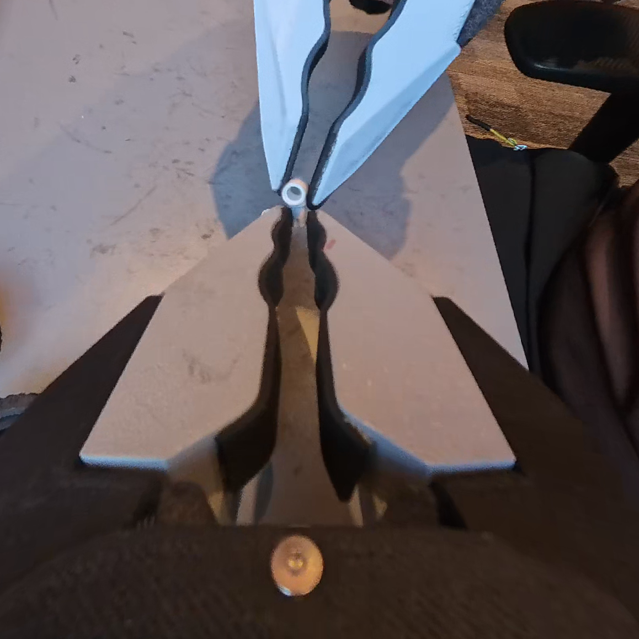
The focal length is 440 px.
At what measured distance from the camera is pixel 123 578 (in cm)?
5.3

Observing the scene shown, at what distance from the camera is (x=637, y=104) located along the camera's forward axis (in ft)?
1.28

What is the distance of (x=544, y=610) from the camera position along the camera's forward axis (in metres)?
0.05

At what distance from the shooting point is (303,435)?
17.2cm

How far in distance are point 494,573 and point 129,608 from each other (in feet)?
0.13

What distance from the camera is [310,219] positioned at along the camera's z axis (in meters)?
0.12

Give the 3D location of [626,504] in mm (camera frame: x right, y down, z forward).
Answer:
(40, 24, 65)

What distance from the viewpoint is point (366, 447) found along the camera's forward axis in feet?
0.24

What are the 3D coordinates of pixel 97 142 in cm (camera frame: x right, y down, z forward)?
(-10.0, -8.0, 18.5)

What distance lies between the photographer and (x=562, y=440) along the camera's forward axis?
0.07m

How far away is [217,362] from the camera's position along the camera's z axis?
8.1cm

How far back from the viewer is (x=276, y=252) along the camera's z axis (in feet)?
0.36

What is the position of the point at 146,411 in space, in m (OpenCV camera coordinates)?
(-0.028, 0.014, 0.073)
